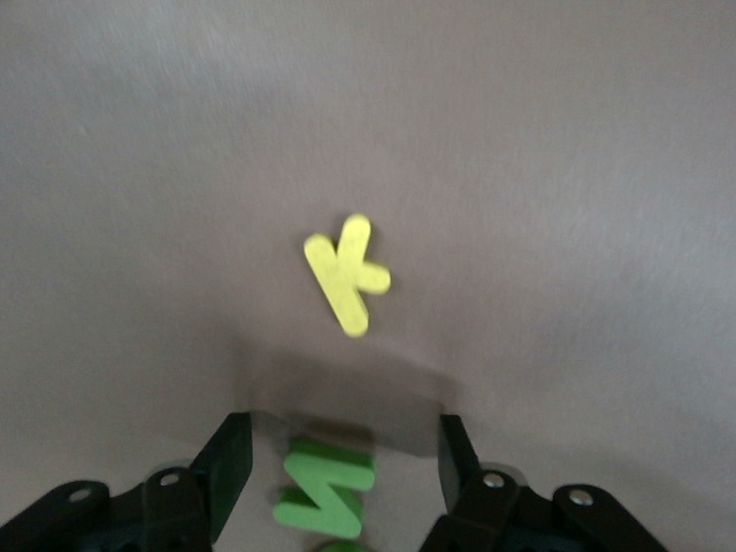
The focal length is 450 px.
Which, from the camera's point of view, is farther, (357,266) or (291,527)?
(291,527)

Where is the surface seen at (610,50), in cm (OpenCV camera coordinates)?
(7.0, -6.8, 12.9)

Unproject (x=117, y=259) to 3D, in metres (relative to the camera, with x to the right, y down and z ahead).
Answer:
(-0.084, -0.007, 0.146)

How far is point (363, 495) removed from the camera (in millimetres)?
163

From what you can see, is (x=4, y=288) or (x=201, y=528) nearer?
(x=201, y=528)

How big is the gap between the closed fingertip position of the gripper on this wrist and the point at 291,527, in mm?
37

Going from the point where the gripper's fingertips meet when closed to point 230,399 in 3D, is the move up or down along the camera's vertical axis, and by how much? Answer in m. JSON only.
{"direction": "up", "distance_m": 0.021}

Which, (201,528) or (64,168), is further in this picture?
(64,168)

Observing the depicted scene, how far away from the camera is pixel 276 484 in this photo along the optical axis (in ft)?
0.53

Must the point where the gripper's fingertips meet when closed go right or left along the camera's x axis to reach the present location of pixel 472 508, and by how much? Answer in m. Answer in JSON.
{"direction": "right", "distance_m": 0.033}

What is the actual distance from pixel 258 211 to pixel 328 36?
5.6cm

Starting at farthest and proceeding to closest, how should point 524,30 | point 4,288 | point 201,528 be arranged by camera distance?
1. point 4,288
2. point 524,30
3. point 201,528

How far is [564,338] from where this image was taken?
5.83 inches

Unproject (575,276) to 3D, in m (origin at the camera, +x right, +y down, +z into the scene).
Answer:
(0.066, -0.001, 0.144)

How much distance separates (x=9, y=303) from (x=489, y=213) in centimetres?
16.3

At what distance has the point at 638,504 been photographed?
0.16 meters

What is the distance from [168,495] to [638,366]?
0.15 m

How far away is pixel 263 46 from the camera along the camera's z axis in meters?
0.13

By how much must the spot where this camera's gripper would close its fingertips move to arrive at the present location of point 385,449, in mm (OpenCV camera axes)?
(15, -2, -6)

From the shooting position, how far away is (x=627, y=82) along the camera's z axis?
131 millimetres

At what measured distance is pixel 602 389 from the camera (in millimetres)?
152

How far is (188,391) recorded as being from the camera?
15.5 cm

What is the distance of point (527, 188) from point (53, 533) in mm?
147

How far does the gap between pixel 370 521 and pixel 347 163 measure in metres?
0.13

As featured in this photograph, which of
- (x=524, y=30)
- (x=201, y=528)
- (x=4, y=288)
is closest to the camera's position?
(x=201, y=528)

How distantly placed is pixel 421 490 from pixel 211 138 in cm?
14.0

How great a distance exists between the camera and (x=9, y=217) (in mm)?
144
